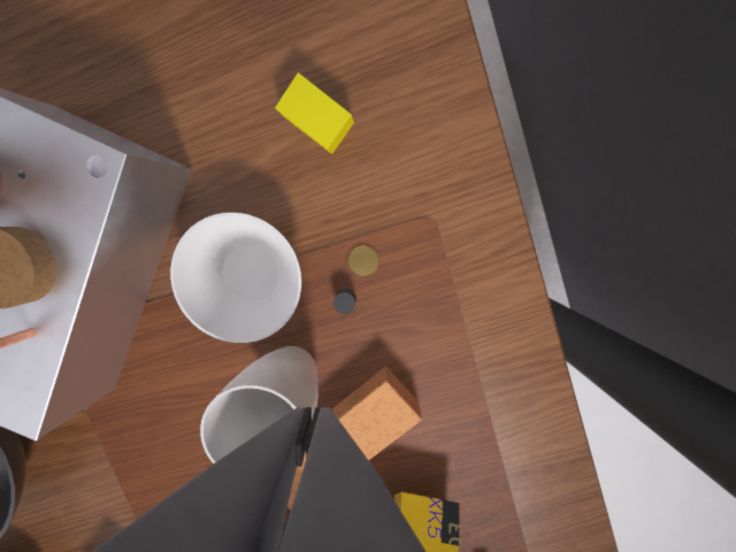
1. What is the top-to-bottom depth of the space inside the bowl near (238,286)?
0.03 m
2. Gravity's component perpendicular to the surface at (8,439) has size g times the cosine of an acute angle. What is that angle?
57 deg
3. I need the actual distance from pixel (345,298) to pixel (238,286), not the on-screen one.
0.08 m
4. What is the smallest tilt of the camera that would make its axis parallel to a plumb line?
10 deg
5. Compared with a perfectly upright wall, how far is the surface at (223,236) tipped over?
39 deg
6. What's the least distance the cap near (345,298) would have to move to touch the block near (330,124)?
0.09 m
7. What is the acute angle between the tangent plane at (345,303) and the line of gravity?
90 deg
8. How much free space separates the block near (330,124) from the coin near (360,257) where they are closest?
0.07 m
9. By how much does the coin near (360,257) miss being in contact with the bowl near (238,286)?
0.04 m
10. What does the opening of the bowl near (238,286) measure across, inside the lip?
0.08 m
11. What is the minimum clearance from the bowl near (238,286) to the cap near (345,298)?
0.03 m
